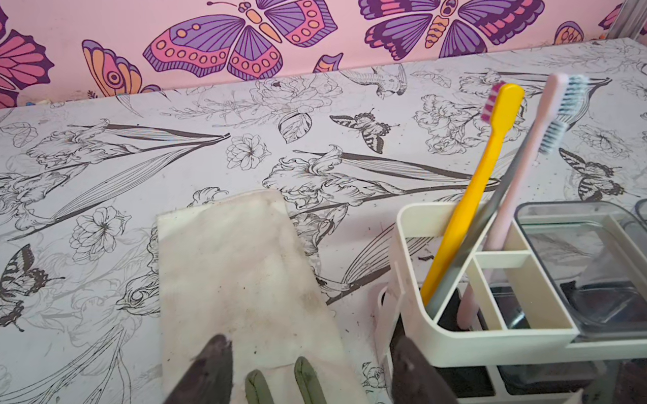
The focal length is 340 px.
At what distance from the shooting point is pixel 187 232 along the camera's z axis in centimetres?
33.4

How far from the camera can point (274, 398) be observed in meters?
0.245

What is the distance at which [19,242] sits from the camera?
1.082 feet

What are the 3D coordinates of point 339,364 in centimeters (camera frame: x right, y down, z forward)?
(1.1, 10.8, 26.1)

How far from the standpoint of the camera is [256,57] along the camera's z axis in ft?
1.790

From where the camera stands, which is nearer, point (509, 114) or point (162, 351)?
point (509, 114)

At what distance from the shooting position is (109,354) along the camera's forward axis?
10.62 inches

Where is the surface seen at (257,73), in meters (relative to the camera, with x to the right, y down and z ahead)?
(-0.114, -0.208, 0.565)

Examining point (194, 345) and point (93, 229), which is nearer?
point (194, 345)

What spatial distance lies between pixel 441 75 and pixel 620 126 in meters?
0.249

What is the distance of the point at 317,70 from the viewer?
588 millimetres

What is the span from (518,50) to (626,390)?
0.631m

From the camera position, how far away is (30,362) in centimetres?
26.4

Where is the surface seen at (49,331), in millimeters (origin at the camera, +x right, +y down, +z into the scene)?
(-219, 96, 278)

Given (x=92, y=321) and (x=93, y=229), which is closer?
(x=92, y=321)

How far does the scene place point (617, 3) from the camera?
643 mm

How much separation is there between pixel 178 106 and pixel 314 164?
0.230 m

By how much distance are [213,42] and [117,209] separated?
0.955ft

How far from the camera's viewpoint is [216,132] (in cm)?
44.6

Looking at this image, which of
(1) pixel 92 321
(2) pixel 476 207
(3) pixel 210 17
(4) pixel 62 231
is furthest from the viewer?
(3) pixel 210 17

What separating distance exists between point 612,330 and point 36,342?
383 mm

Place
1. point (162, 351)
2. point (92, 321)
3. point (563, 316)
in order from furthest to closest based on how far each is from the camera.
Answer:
point (92, 321) > point (162, 351) > point (563, 316)

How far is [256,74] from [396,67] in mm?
241
